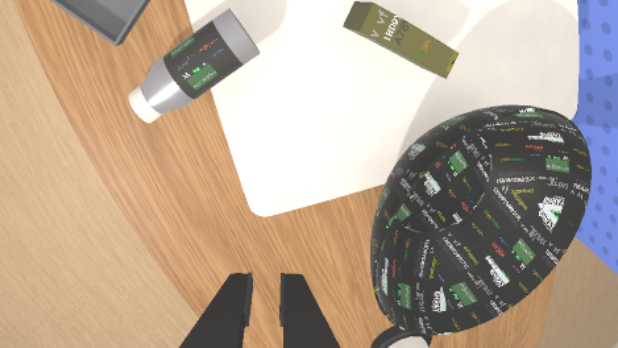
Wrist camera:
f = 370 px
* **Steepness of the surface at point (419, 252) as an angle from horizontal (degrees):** 56
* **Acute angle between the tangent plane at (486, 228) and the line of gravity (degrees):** 33
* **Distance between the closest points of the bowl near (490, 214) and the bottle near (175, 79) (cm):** 13.6
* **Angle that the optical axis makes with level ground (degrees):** 61
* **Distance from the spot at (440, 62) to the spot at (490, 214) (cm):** 21.0
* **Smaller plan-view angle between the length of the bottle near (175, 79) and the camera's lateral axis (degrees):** 32
